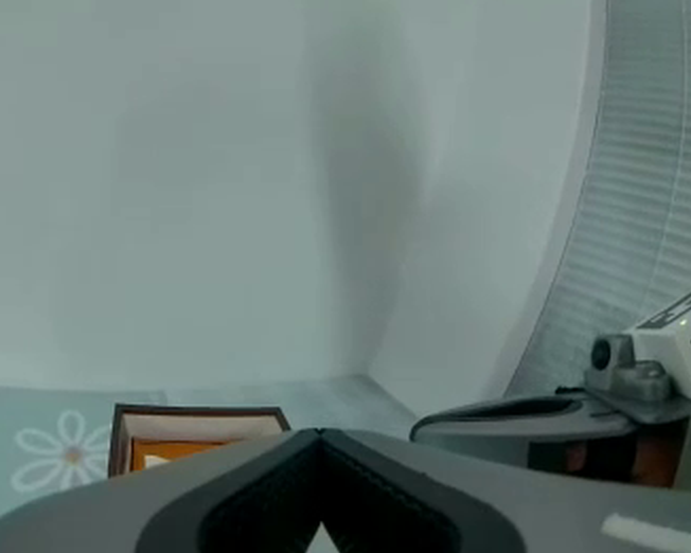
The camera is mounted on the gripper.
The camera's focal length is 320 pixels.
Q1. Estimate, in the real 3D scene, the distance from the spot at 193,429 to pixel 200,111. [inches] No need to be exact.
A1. 16 inches

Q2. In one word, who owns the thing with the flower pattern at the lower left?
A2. Unknown

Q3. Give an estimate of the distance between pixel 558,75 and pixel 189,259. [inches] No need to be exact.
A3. 29 inches

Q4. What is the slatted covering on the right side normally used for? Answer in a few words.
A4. Blocking light and giving privacy

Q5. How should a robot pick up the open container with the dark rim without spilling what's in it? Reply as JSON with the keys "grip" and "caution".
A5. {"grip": "pinch one of its side walls from above, or hold it by two opposite sides", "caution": "keep it level and lift slowly so the contents stay inside"}

